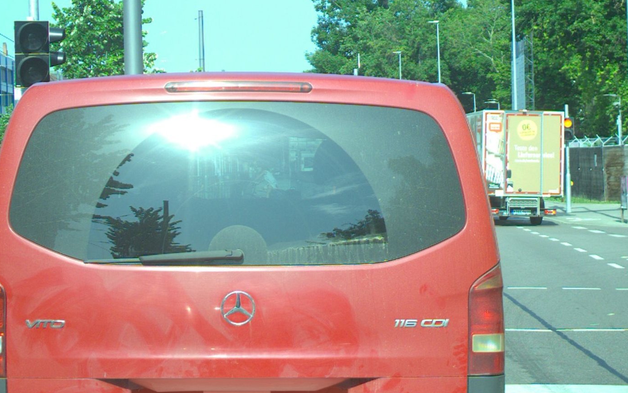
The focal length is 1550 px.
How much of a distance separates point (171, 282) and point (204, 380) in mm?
330

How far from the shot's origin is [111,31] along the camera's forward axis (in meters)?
35.1

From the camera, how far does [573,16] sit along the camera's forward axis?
2896 inches

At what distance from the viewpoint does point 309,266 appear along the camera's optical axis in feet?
16.3

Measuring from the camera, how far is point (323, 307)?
4972mm

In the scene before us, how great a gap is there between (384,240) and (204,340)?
2.18ft

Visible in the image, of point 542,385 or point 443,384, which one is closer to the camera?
point 443,384

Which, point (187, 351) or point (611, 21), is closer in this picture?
point (187, 351)

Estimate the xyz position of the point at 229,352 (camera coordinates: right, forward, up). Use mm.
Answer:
(-268, 4948, -494)

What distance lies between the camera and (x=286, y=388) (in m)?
4.97

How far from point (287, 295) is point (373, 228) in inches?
13.9

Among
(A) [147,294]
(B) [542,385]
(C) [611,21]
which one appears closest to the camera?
(A) [147,294]

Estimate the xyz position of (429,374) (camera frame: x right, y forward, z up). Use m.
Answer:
(0.37, 5.01, -0.57)

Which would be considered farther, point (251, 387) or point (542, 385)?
point (542, 385)

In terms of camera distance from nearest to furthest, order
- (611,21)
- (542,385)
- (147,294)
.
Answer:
(147,294), (542,385), (611,21)

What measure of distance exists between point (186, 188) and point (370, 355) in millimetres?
798

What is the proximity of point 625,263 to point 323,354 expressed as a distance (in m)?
20.2

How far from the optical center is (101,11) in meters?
35.0

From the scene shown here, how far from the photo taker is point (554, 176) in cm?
4072

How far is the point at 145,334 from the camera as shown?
4.95 metres

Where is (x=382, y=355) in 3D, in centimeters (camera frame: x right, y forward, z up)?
(22, 498, -51)

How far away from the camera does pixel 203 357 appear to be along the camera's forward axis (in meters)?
4.95

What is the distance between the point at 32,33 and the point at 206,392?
12.6 meters
